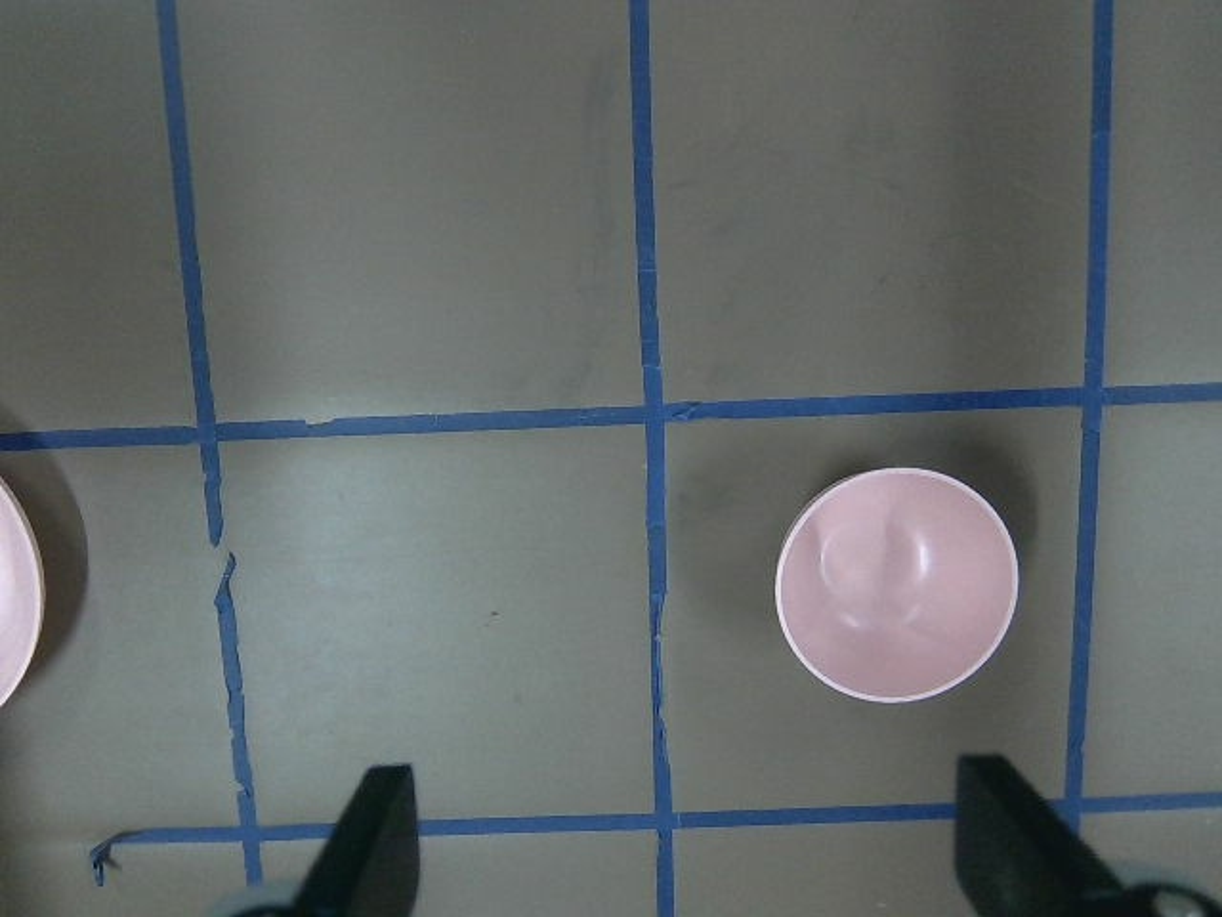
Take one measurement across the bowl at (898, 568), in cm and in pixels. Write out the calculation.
True span ≈ 11.8 cm
Opposite edges: (897, 469), (897, 702)
Span in pixels = 702 - 469 = 233 px
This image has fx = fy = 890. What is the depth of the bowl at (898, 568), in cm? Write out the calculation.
Depth = focal length * true span / span in pixels = 890 * 11.8 / 233 = 45.1 cm
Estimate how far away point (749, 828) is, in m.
0.51
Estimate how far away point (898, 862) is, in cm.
51.3
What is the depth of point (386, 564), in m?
0.49
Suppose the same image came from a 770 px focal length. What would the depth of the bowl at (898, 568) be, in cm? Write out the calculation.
Depth = focal length * true span / span in pixels = 770 * 11.8 / 233 = 39.0 cm
